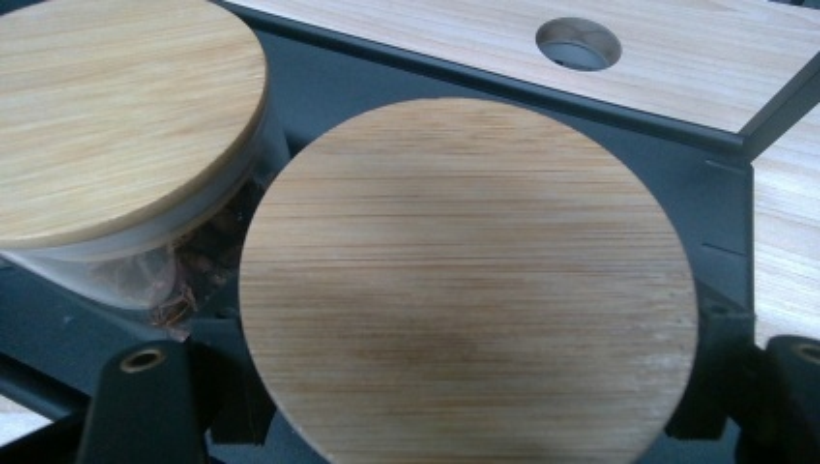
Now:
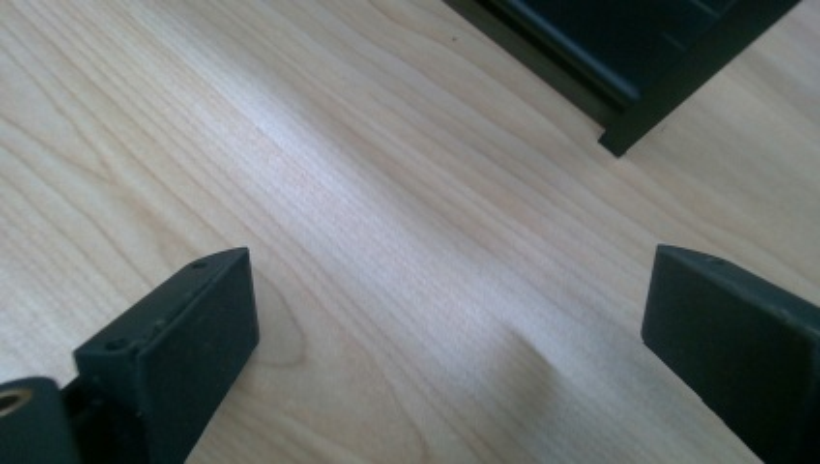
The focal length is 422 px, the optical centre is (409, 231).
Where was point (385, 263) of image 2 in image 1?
out of view
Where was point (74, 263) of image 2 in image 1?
out of view
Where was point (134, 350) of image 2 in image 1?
on the gripper
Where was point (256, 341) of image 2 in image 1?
out of view
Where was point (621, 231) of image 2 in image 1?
out of view
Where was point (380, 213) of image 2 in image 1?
out of view
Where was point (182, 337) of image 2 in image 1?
on the gripper
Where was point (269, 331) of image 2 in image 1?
out of view
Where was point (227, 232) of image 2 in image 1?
out of view
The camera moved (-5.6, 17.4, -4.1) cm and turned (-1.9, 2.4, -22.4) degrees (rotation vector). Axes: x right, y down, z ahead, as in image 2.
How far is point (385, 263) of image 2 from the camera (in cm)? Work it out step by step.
In image 1: out of view, so can't triangulate
Depth by eye ≈ 11.3 cm
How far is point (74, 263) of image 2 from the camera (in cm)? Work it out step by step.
In image 1: out of view, so can't triangulate
Depth by eye ≈ 9.4 cm
